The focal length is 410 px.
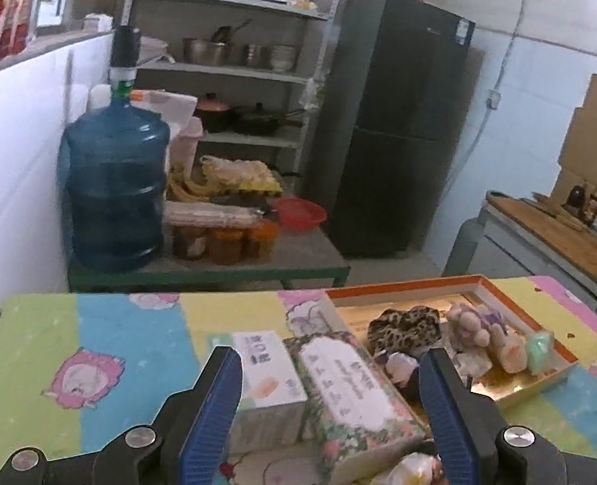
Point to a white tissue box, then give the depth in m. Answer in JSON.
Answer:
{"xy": [265, 390], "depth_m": 0.313}

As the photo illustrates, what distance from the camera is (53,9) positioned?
0.840m

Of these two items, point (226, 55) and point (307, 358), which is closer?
point (307, 358)

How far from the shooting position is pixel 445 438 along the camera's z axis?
8.7cm

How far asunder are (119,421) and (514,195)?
6.817 ft

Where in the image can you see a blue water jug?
[116, 193]

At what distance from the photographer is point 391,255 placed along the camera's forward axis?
2.524 metres

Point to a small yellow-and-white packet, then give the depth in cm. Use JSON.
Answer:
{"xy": [406, 474], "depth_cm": 26.8}

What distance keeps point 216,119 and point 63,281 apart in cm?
134.8

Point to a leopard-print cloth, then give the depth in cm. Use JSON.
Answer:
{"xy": [404, 327], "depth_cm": 47.2}

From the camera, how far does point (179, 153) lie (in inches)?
56.10

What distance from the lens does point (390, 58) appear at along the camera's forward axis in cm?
186.5

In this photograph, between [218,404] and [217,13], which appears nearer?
[218,404]

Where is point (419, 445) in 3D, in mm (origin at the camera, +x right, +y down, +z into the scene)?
(100, 173, 311)

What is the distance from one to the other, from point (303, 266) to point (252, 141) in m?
1.103

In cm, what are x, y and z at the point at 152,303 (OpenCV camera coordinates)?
(-17.9, 7.3, 47.9)

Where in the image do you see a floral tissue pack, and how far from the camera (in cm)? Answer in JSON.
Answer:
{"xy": [359, 410], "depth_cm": 31.7}

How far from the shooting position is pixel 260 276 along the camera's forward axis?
114.3cm

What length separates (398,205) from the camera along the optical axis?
2352 mm

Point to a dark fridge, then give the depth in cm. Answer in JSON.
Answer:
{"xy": [396, 126], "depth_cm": 208.1}

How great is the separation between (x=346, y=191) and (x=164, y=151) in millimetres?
1331

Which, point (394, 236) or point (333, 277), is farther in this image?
point (394, 236)

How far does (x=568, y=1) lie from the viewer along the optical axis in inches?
57.34
